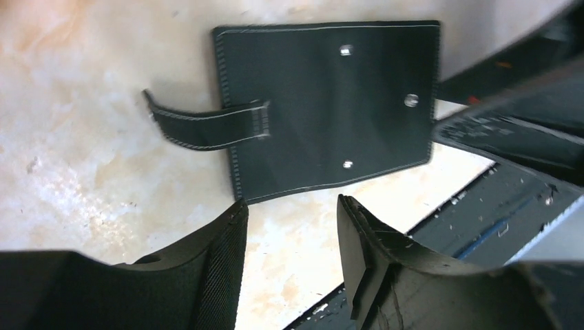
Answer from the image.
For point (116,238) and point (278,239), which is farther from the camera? Point (278,239)
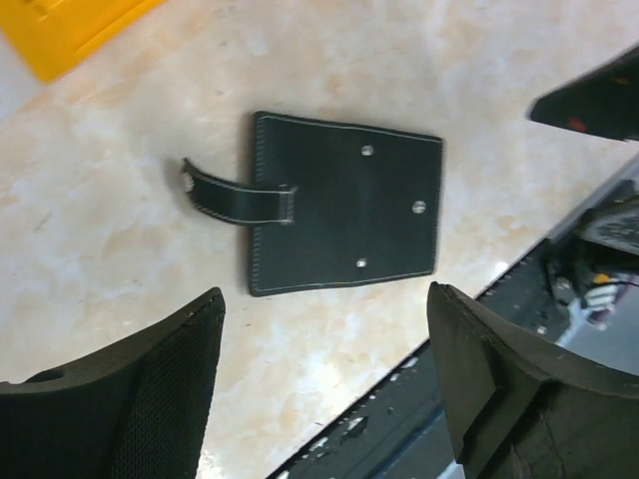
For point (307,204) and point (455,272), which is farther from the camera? Point (455,272)
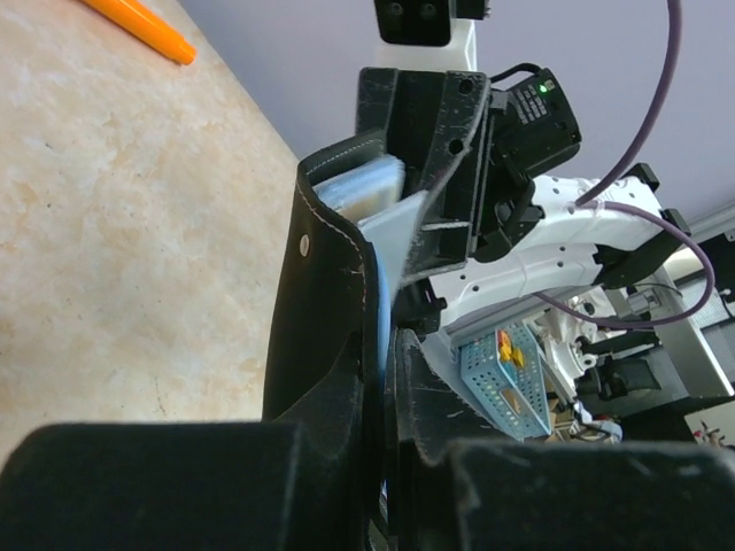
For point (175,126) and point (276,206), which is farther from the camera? Point (276,206)
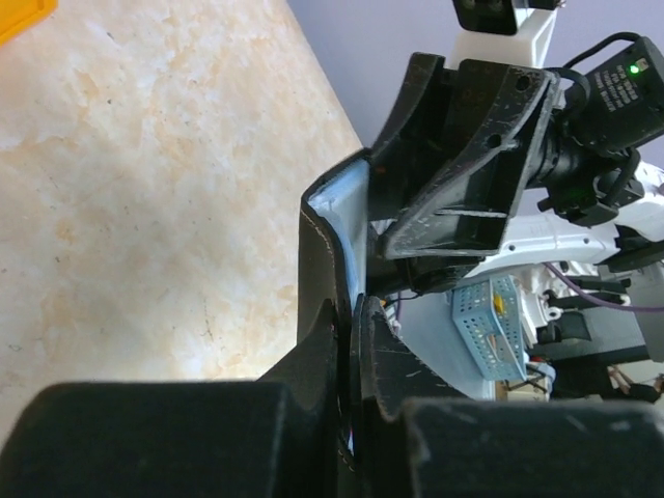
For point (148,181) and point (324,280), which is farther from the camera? Point (148,181)
